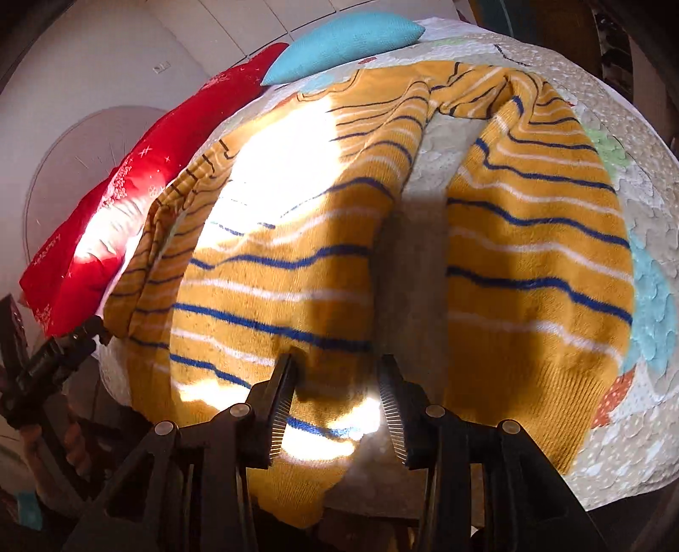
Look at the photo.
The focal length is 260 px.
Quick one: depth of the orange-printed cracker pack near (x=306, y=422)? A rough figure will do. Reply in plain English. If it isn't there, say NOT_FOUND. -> NOT_FOUND
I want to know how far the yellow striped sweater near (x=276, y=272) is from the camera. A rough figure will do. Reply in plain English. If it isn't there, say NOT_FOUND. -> The yellow striped sweater near (x=276, y=272) sits 6 inches from the camera.
